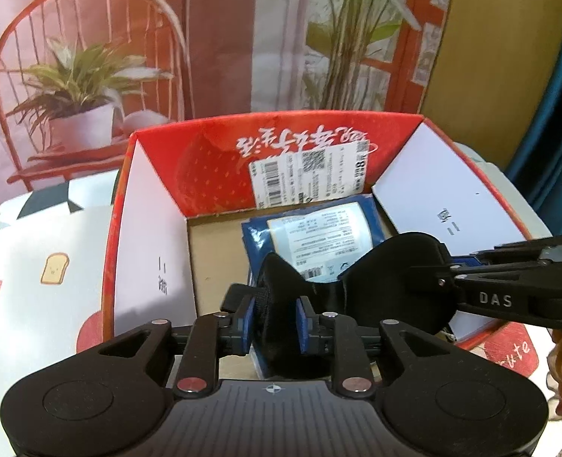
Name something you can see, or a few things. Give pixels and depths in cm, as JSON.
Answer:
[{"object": "black eye mask", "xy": [388, 279], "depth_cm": 16.7}, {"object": "box", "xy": [212, 170], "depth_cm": 24.9}]

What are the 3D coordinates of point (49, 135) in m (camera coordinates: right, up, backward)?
(-0.435, 0.181, -0.372)

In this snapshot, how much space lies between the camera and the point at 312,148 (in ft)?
0.854

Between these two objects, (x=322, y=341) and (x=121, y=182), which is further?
(x=121, y=182)

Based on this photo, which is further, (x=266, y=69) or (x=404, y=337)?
(x=266, y=69)

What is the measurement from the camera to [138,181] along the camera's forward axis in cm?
18.6

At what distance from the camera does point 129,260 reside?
5.59 inches

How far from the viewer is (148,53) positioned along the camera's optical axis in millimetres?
344

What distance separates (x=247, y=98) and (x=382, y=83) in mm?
270

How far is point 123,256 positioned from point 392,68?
21.87 inches

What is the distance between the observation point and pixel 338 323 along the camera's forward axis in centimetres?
9.4

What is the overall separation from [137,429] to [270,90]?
50.8 cm

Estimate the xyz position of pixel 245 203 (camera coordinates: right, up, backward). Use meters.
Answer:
(-0.037, 0.026, -0.289)

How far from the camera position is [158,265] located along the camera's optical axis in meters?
0.180

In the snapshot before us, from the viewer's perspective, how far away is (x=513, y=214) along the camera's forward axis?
176 mm

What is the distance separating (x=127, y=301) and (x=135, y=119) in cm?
42.1

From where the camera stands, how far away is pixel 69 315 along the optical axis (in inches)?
8.35
